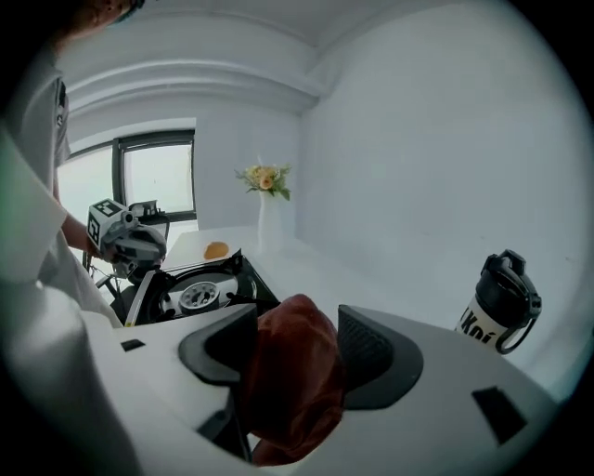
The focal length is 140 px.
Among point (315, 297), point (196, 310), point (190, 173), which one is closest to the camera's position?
point (196, 310)

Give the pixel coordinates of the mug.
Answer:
[502,301]

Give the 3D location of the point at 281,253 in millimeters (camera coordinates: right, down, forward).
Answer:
(-56, 64, 562)

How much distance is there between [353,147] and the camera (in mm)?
832

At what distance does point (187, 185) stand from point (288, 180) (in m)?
1.11

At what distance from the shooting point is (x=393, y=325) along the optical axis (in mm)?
64

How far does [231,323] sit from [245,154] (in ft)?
4.74

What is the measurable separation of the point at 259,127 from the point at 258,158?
0.31 meters

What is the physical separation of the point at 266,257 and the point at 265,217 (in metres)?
0.15

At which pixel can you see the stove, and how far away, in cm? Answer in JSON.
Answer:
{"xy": [200, 293], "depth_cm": 20.8}

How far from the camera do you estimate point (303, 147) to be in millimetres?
1306

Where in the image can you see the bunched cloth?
[290,376]

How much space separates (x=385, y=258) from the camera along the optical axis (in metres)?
0.75

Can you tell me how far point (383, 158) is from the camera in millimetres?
669

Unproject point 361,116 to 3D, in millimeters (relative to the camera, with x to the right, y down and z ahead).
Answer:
(441, -808, 710)

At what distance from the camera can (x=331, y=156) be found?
3.344ft

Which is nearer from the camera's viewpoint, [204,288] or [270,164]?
[204,288]

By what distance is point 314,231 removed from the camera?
1368mm

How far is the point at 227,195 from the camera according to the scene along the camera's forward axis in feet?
4.00

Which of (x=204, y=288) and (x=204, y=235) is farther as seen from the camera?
(x=204, y=235)
